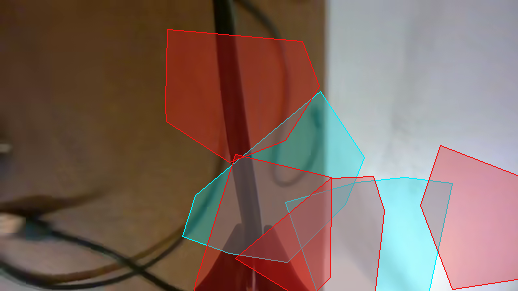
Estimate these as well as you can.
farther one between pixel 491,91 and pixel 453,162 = pixel 453,162
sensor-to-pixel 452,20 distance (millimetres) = 305
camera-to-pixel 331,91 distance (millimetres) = 471
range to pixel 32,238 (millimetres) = 188
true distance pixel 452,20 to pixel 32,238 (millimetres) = 462
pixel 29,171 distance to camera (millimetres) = 174
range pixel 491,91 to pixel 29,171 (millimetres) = 472
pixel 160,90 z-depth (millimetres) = 229
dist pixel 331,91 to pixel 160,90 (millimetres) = 327
